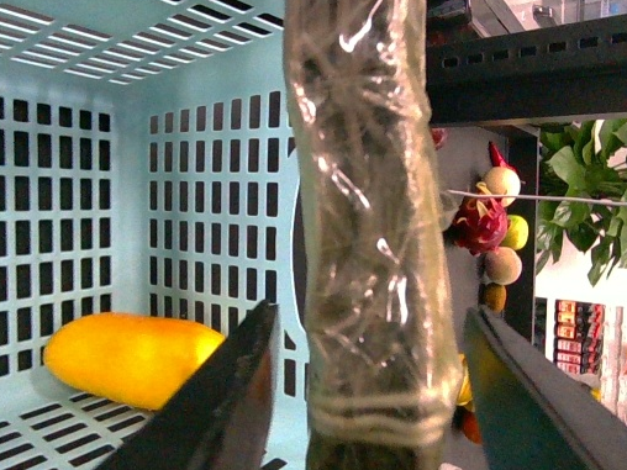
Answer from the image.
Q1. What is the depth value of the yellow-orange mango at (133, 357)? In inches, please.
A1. approximately 12.0 inches

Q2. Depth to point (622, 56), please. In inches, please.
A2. approximately 16.6 inches

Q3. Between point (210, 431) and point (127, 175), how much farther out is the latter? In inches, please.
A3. approximately 11.7 inches

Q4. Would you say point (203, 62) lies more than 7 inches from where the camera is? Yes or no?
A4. yes

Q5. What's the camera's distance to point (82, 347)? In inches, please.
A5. approximately 12.4 inches

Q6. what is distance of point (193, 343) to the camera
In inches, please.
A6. approximately 12.4 inches

